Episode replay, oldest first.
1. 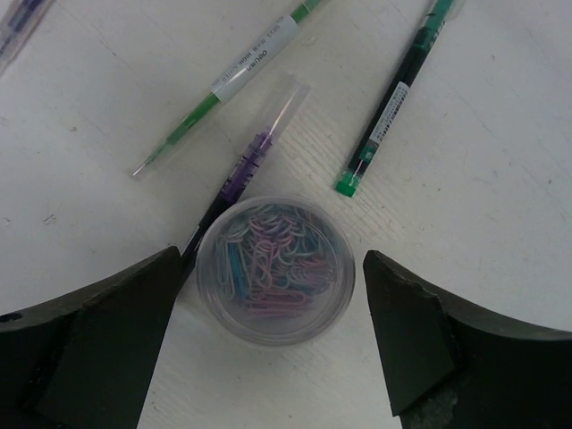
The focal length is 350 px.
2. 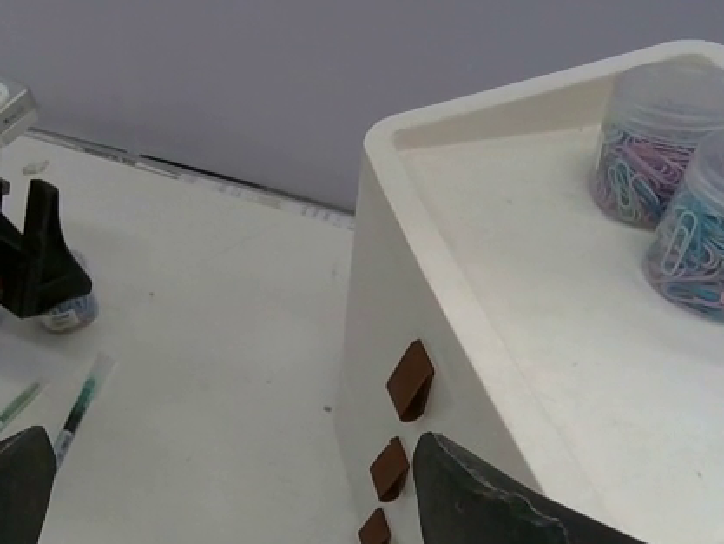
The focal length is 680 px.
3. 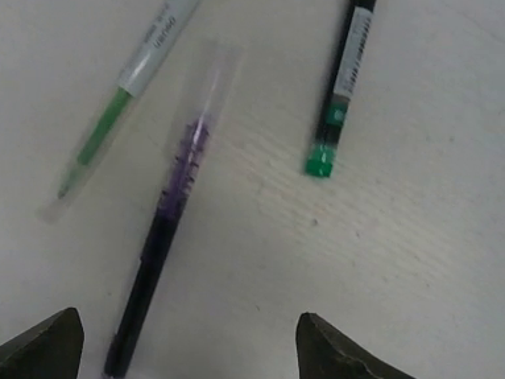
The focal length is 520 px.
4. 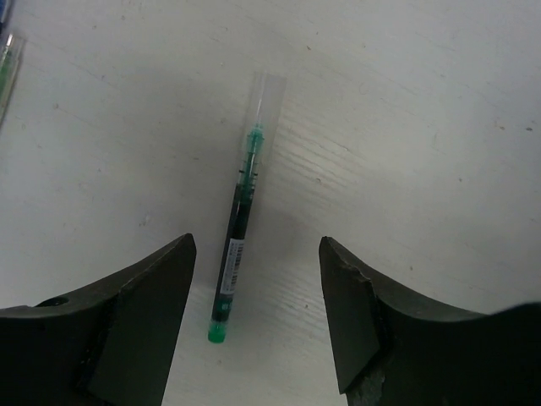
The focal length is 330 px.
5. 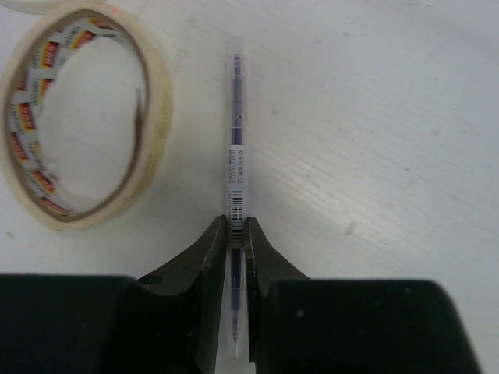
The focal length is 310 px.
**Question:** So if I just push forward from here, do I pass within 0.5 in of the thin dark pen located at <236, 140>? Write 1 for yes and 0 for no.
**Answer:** 0

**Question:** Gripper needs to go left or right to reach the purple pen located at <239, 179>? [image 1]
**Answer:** Left

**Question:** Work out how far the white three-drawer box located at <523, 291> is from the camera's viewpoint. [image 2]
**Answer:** Approx. 11.4 in

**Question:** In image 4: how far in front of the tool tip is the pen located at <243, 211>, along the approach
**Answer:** Approx. 0.9 in

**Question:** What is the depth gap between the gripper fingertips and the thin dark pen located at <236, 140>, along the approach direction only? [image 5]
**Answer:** Approx. 1.3 in

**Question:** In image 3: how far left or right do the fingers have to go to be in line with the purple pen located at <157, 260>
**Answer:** 0.5 in left

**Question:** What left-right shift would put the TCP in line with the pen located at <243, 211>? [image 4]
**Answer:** 0.3 in left

